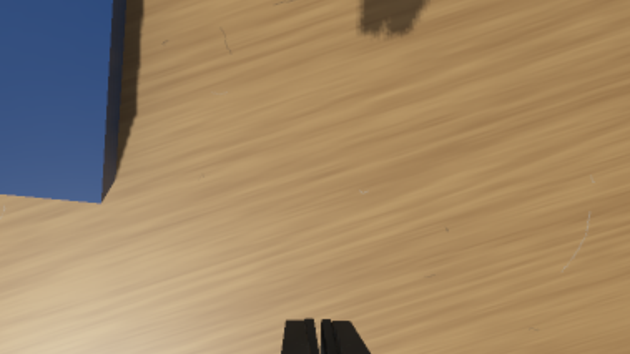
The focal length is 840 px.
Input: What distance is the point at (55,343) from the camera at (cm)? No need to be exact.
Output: 18 centimetres
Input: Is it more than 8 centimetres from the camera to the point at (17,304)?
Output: Yes
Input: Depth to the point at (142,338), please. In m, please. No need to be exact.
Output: 0.18 metres
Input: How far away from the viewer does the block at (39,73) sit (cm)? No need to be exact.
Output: 15 centimetres
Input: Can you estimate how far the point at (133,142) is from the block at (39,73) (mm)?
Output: 28 millimetres
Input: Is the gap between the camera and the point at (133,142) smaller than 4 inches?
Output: No
